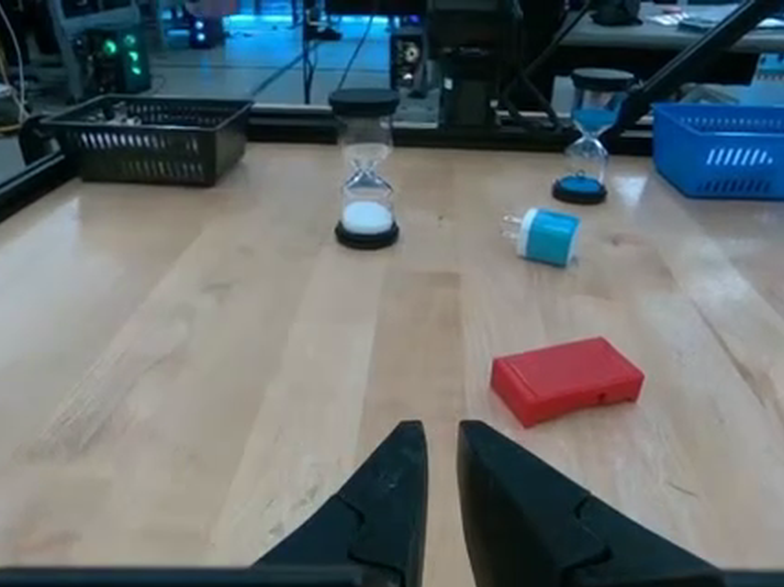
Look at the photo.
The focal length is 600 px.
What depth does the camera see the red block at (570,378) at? 268 mm
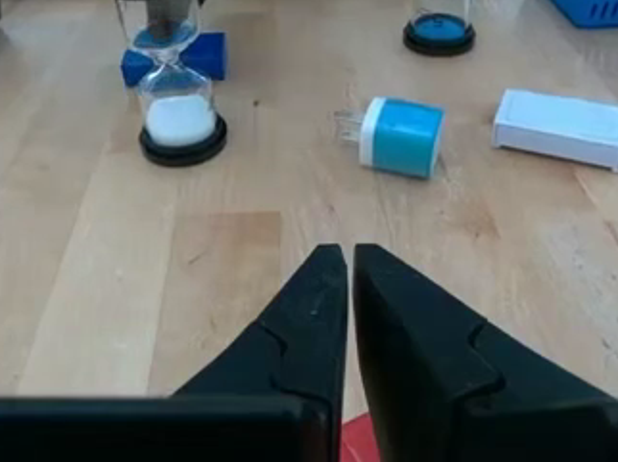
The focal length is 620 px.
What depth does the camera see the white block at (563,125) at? 295 mm
